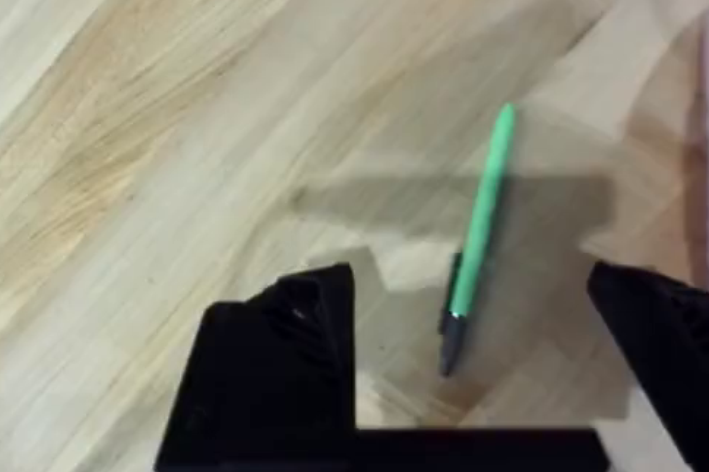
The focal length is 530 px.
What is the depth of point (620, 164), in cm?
27.4
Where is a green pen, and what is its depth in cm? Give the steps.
Pixel: (467, 265)
Endpoints: (440, 372), (510, 105)
Size in pixels = √((510 − 440)² + (372 − 105)²) = 276 px
True size ≈ 14.4 cm
Depth = focal length × true size ÷ size in pixels = 530 × 14.4 ÷ 276 = 27.7 cm
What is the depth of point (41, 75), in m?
0.328
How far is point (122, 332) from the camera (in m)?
0.312
